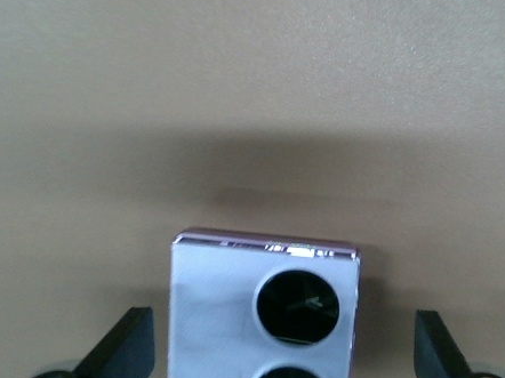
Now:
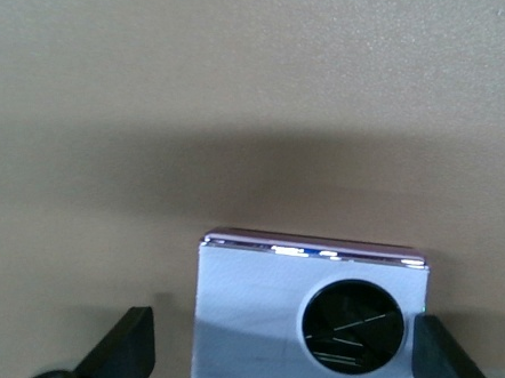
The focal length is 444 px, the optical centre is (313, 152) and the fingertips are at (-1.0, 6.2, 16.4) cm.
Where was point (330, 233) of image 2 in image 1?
[281, 232]
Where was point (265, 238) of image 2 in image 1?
[227, 236]
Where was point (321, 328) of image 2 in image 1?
[272, 309]
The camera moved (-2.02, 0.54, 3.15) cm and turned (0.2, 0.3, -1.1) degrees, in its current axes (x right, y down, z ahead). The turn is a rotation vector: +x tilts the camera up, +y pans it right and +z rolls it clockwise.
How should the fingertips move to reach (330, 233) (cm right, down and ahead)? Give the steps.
In image 1: (281, 232)
Lens distortion: small
Corrected for the turn = (281, 232) rotated by (-0.2, -0.3, 1.1) degrees = (277, 233)
Shift in x = 277 − 330 = -53 px
Pixels from centre = 277 − 313 = -36 px
Depth = (focal length × move right − pixels from centre × move ahead) ÷ shift = (444 × (-2.02) − (-36) × 3.15) ÷ (-53) = (-896.88 − (-113.4)) ÷ (-53) = -783.48 ÷ (-53) = 14.8 cm
Right of the camera = (x − centre x) × depth ÷ focal length = (330 − 313) × 14.8 ÷ 444 = 0.6 cm
Down from the camera = (y − centre y) × depth ÷ focal length = (233 − 152) × 14.8 ÷ 444 = 2.7 cm
Offset = (right, down, depth) − fingertips = (0.6, 2.7, 14.8) − (-1.0, 6.2, 16.4) = (1.6, -3.5, -1.6) cm
If I closed now, would that point be between the fingertips? no
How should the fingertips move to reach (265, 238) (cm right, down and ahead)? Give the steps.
In image 1: (227, 236)
Lens distortion: small
Corrected for the turn = (227, 236) rotated by (-0.2, -0.3, 1.1) degrees = (223, 236)
Shift in x = 223 − 265 = -42 px
Pixels from centre = 223 − 313 = -90 px
Depth = (focal length × move right − pixels from centre × move ahead) ÷ shift = (444 × (-2.02) − (-90) × 3.15) ÷ (-42) = (-896.88 − (-283.5)) ÷ (-42) = -613.38 ÷ (-42) = 14.6 cm
Right of the camera = (x − centre x) × depth ÷ focal length = (265 − 313) × 14.6 ÷ 444 = -1.6 cm
Down from the camera = (y − centre y) × depth ÷ focal length = (238 − 152) × 14.6 ÷ 444 = 2.8 cm
Offset = (right, down, depth) − fingertips = (-1.6, 2.8, 14.6) − (-1.0, 6.2, 16.4) = (-0.6, -3.4, -1.8) cm
If I closed now, would that point be between the fingertips? no
